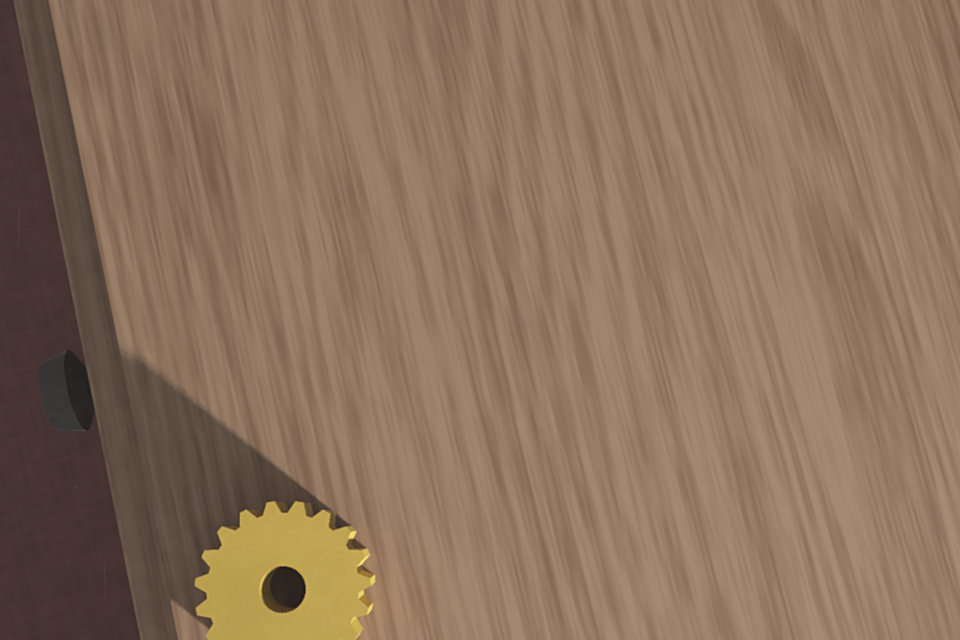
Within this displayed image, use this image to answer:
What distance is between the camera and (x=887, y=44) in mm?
393

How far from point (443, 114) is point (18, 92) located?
367mm

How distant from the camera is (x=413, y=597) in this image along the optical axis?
1.201ft

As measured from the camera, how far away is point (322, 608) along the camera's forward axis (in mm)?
344

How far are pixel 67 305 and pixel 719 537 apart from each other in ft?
1.31

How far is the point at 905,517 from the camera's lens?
0.37 metres

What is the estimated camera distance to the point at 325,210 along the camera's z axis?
381 mm

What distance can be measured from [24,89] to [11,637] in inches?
10.65

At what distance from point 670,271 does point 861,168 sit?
0.06m

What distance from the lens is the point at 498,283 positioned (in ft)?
1.25

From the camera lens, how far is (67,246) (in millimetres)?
386

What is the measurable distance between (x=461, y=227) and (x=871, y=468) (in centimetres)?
13.4

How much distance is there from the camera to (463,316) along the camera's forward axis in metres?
0.38

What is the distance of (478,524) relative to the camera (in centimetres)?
36.9

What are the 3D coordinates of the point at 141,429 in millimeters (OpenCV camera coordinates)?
(-94, 31, 371)

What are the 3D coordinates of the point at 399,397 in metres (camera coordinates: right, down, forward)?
(-0.023, 0.022, 0.374)

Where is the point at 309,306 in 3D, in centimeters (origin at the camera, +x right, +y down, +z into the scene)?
(-4.8, -0.4, 37.7)

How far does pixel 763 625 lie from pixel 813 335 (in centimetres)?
8.2
